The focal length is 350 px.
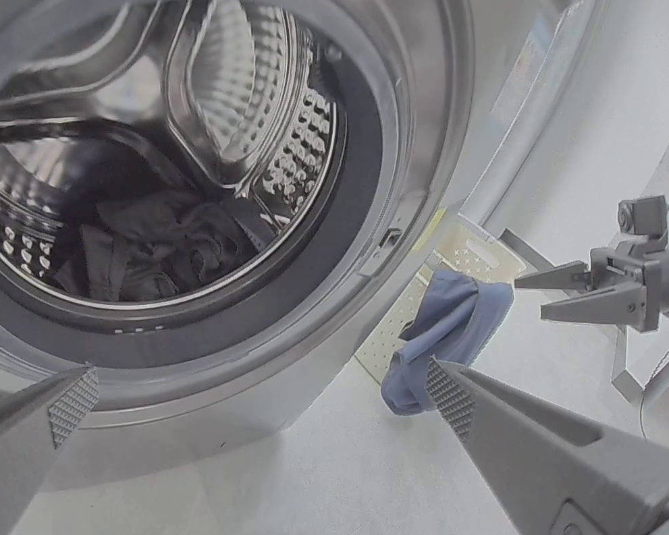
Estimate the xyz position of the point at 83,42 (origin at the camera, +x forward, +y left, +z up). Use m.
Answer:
(0.264, 0.267, 0.238)

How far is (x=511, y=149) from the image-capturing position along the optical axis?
6.160 feet

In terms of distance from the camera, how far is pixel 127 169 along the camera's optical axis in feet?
1.333

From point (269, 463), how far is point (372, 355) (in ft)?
1.180

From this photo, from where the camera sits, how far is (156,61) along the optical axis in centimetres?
32.5

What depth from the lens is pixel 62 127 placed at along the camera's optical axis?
12.51 inches

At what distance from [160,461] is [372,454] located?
0.423 m

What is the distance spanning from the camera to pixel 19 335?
0.178 meters

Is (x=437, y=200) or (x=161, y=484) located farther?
(x=161, y=484)

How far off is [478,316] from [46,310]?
66.2cm

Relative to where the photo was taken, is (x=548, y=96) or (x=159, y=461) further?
(x=548, y=96)

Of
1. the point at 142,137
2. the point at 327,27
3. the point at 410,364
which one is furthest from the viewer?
the point at 410,364

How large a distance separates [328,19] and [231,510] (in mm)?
632

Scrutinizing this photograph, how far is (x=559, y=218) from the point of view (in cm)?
200.7

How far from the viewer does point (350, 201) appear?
303 mm

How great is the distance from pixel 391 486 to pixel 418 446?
0.436ft

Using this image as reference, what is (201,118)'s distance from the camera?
1.379 feet

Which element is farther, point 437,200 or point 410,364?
point 410,364

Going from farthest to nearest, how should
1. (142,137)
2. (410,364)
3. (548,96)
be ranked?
(548,96)
(410,364)
(142,137)

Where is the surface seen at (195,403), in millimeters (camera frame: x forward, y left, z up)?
(350, 140, -149)

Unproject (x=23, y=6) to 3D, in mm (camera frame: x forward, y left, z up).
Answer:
(69, 107, 89)

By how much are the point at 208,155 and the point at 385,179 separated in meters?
0.312

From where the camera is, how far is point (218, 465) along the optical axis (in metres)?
0.539
